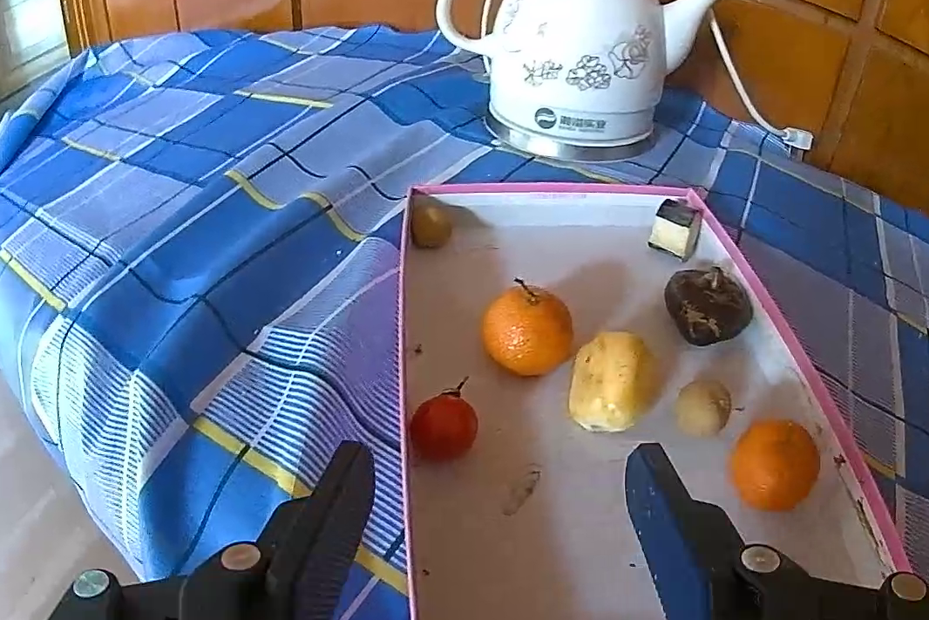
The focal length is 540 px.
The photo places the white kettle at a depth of 362 millimeters.
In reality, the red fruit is 27 millimeters wide.
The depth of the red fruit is 203 millimeters.
